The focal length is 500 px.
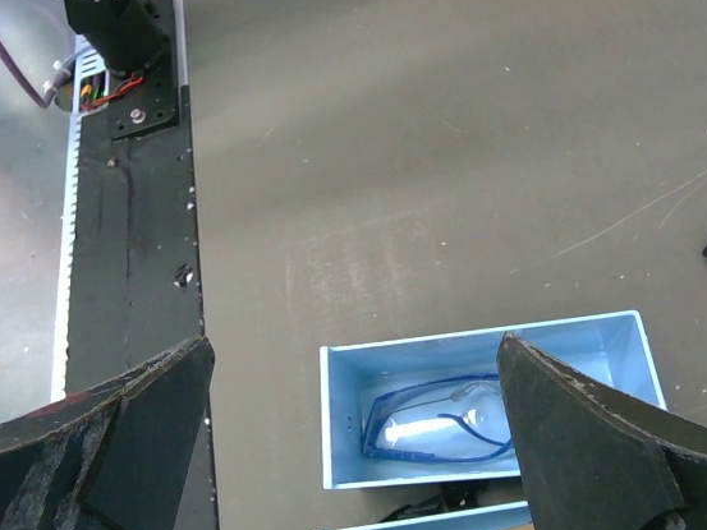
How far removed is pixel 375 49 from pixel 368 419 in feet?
1.09

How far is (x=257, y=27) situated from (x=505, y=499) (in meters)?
0.48

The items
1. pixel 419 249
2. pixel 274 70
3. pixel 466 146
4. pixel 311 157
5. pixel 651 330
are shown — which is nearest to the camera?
pixel 651 330

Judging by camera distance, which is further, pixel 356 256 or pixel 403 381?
pixel 356 256

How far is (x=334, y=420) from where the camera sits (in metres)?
0.27

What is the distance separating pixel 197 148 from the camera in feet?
1.52

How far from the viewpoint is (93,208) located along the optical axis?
45.6 centimetres

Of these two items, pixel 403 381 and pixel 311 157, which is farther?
pixel 311 157

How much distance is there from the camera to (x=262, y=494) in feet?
1.06

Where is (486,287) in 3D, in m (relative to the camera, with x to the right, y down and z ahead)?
(0.093, 0.016, 0.347)

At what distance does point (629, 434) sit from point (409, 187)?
0.33m

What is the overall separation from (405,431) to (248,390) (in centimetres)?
11.7

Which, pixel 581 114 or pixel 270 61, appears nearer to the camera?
pixel 581 114

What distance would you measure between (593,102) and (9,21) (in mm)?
663

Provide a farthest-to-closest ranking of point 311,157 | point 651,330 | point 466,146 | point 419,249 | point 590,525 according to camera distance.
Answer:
point 311,157 > point 466,146 > point 419,249 > point 651,330 > point 590,525

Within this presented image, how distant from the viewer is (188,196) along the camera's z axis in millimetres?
441

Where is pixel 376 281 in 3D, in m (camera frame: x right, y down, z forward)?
(0.017, 0.012, 0.368)

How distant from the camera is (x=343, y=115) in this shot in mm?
441

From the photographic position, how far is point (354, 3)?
49.6cm

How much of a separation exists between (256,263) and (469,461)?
21.6cm

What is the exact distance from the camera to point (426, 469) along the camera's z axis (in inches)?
11.80

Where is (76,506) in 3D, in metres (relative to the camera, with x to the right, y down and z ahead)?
(-0.044, 0.038, 0.078)

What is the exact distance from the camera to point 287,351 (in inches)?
14.23
